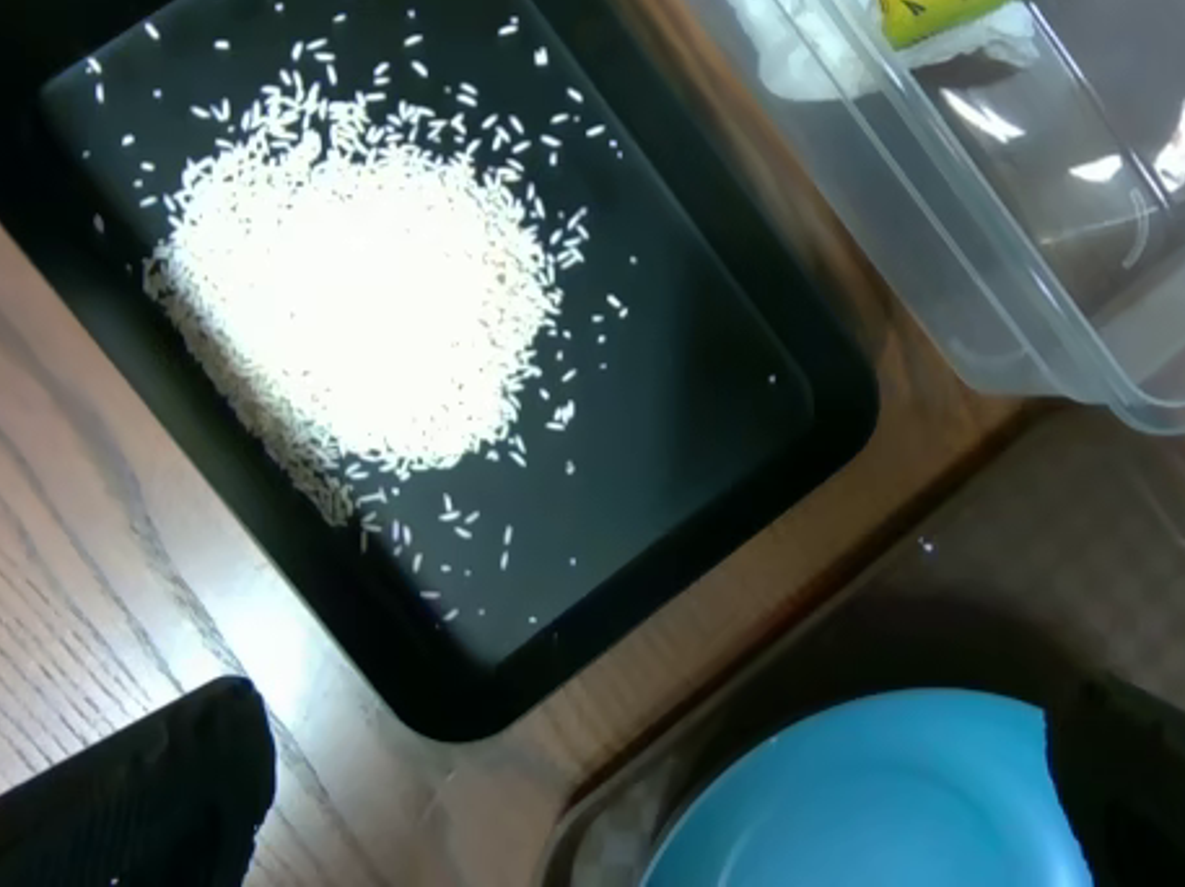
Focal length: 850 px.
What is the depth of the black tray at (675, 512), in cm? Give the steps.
Physical span ≈ 20.6 cm
Edges: (158, 417), (632, 38)
Span in the image = √((632 - 158)² + (417 - 38)²) = 607 px
Depth = focal length · physical span / span in the image = 850 · 20.6 / 607 = 28.8 cm
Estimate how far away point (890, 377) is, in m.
0.32
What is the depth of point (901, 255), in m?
0.29
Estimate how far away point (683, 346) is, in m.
0.31
